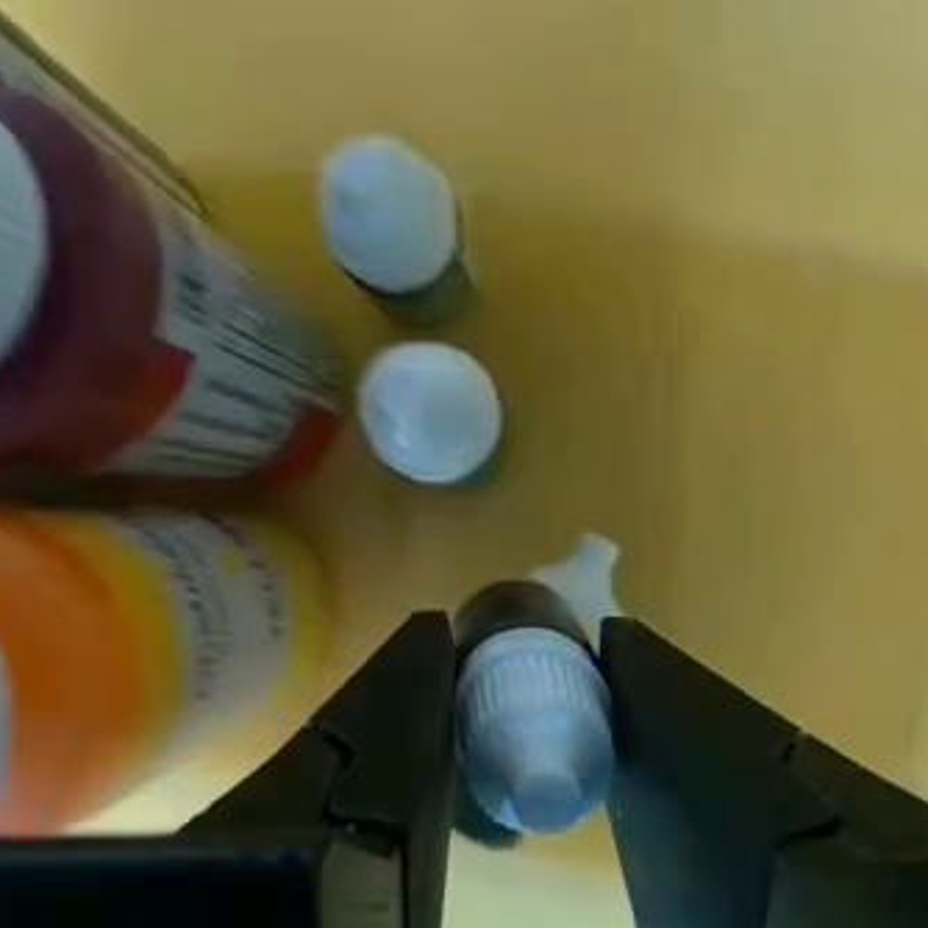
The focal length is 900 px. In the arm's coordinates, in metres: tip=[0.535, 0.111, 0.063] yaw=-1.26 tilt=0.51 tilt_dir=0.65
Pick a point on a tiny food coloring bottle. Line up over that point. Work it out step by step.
Tiny food coloring bottle: at (534, 715)
Going straight down, the gripper lands at: (545, 667)
Error right in the picture ~ 0.001 m
Error up in the picture ~ -0.003 m
Picture right, in the arm's axes = (cos(yaw), sin(yaw)) = (cos(-1.26), sin(-1.26)) = (0.306, -0.952)
Picture up, in the arm's axes = (-sin(yaw), cos(yaw)) = (0.952, 0.306)
Move = error right * picture right + error up * picture up = 0.001 * (0.306, -0.952) + (-0.003) * (0.952, 0.306) = (-0.003, -0.002) m
Goal = tip + move = (0.535, 0.111) + (-0.003, -0.002) = (0.532, 0.109) m
Length of the move = sqrt((-0.003)**2 + (-0.002)**2) = 0.004 m
Already lined up (within 0.02 m)? 0.004 < 0.02, so yes
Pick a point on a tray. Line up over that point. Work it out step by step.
Tray: at (787, 362)
Going straight down, the gripper lands at: (545, 667)
Error right in the picture ~ 0.036 m
Error up in the picture ~ 0.047 m
Picture right, in the arm's axes = (cos(yaw), sin(yaw)) = (cos(-1.26), sin(-1.26)) = (0.306, -0.952)
Picture up, in the arm's axes = (-sin(yaw), cos(yaw)) = (0.952, 0.306)
Move = error right * picture right + error up * picture up = 0.036 * (0.306, -0.952) + 0.047 * (0.952, 0.306) = (0.056, -0.020) m
Goal = tip + move = (0.535, 0.111) + (0.056, -0.020) = (0.591, 0.091) m
Length of the move = sqrt(0.056**2 + (-0.020)**2) = 0.059 m
Already lined up (within 0.02 m)? 0.059 >= 0.02, so no
